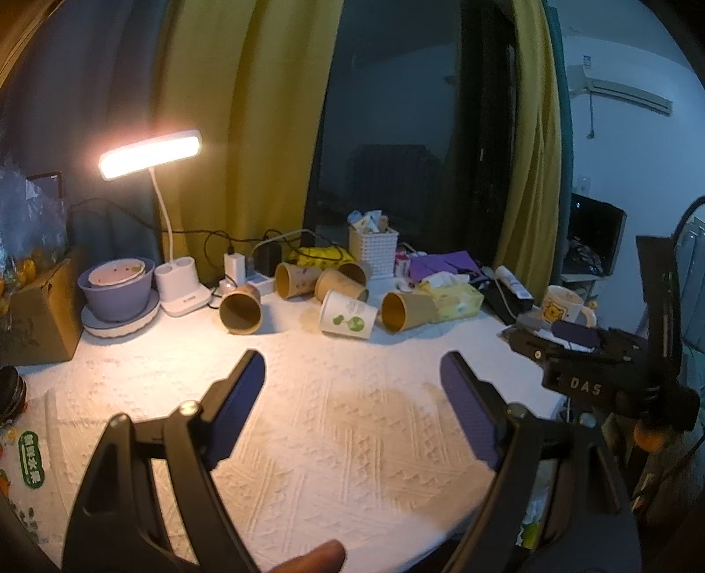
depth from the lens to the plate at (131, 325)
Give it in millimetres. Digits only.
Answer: 332
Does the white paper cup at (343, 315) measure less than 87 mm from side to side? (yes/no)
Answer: yes
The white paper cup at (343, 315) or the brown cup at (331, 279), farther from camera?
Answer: brown cup
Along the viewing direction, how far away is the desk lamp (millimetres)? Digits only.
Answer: 455
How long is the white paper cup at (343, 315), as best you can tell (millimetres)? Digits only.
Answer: 84
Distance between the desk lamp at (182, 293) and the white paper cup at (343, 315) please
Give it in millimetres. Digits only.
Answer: 324
